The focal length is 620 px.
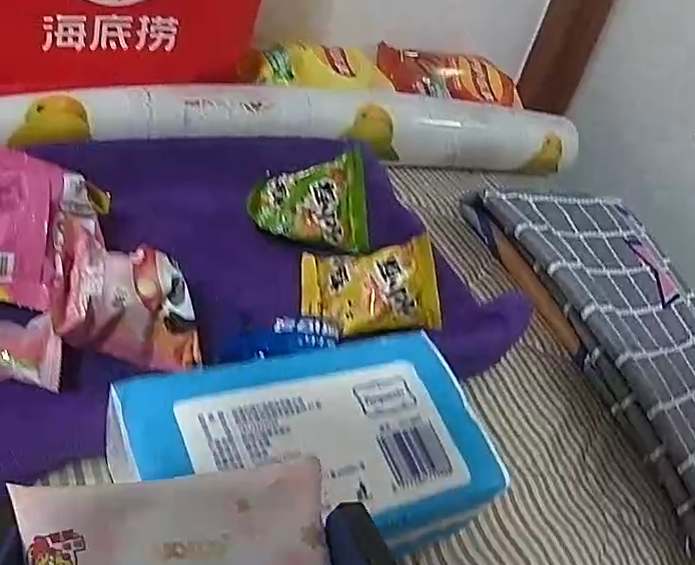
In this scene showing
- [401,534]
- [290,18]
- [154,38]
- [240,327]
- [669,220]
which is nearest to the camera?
[401,534]

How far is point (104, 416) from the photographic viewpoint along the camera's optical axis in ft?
0.777

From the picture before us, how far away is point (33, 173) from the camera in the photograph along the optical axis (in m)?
0.282

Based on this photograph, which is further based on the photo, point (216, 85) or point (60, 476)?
point (216, 85)

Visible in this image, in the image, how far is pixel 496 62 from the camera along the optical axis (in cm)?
76.2

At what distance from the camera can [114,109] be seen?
369 millimetres

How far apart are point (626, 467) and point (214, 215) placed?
331mm

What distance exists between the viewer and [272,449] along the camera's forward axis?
0.729ft

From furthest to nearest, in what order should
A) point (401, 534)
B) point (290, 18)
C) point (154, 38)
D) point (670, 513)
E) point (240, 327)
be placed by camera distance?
point (290, 18), point (154, 38), point (670, 513), point (240, 327), point (401, 534)

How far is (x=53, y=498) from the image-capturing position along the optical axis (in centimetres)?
9.3

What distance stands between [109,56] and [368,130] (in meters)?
0.205

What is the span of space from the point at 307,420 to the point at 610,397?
27.7 centimetres

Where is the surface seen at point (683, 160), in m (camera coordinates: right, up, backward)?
(0.420, 0.155, -0.664)

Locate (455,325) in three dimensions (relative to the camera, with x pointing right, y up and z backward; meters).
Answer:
(0.066, -0.024, -0.369)

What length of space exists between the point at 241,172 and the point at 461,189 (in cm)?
23.3

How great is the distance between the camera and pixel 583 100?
766 millimetres

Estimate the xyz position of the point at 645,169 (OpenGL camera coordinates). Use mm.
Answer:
(386, 148, -709)

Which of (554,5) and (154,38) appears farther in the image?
(554,5)

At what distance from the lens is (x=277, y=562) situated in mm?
99

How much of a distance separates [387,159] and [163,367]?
1.014ft

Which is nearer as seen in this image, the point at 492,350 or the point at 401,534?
the point at 401,534

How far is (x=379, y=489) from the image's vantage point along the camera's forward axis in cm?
22.8

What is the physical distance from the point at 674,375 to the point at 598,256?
12.4 centimetres
